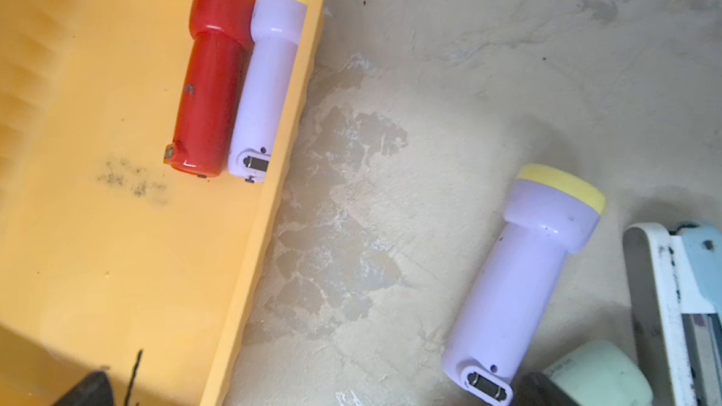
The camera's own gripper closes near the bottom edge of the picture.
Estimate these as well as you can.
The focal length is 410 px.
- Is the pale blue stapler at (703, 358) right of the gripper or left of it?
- Right for the pale blue stapler at (703, 358).
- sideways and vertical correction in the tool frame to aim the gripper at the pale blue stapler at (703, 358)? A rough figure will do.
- It's 20cm to the right and 9cm down in the gripper's frame.
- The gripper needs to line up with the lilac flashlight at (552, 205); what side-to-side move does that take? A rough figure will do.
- Probably 12cm to the right.
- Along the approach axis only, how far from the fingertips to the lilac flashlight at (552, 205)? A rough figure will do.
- Roughly 12cm ahead of the tips.
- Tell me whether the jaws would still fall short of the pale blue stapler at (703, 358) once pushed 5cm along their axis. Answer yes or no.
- yes
